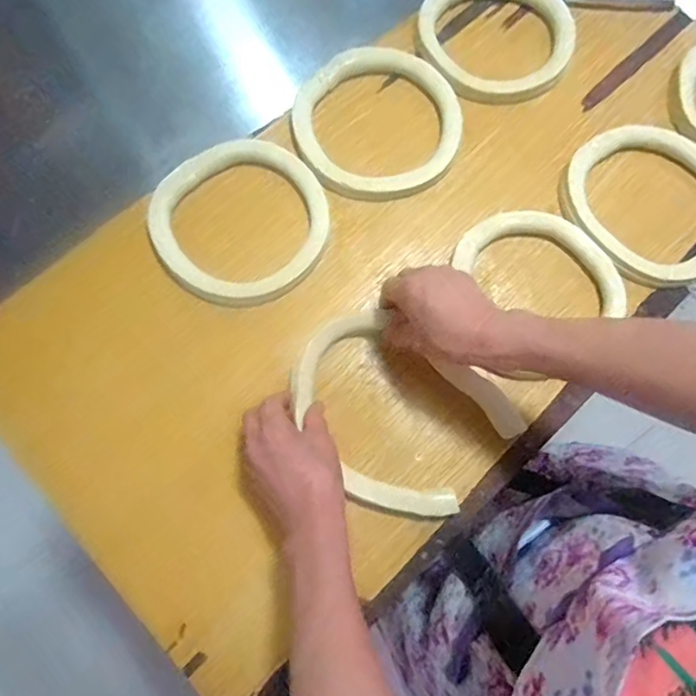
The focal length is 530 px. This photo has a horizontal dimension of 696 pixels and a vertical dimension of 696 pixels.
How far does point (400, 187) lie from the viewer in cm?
56.7

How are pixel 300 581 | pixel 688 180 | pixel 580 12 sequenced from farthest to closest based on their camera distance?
pixel 580 12
pixel 688 180
pixel 300 581

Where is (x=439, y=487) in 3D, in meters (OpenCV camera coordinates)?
(0.088, 0.134, 0.514)

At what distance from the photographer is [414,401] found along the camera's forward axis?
523 millimetres

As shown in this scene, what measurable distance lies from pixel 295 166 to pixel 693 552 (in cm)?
48.3

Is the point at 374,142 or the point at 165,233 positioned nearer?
the point at 165,233

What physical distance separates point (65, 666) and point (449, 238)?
142.0cm

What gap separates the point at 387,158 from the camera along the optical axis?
599 millimetres

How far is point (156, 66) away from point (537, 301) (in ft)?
1.852

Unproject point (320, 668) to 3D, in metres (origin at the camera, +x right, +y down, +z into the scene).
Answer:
(-0.017, 0.206, 0.343)

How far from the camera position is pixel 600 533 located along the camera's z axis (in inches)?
15.96

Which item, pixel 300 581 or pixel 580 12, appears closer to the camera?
pixel 300 581

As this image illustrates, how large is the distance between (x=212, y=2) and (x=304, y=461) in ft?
1.964

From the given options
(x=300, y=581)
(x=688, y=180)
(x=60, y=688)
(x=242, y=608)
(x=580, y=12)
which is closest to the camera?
(x=300, y=581)

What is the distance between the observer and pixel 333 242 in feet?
1.867

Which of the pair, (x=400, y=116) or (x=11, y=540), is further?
(x=11, y=540)

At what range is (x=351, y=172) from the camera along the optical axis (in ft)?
1.934

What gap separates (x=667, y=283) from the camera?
56.1 centimetres

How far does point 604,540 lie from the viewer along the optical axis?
0.395m

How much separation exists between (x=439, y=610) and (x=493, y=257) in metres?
0.353

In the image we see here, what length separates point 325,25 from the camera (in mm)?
675

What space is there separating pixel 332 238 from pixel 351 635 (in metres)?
0.374

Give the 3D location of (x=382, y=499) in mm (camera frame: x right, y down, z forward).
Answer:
(32, 140, 493)
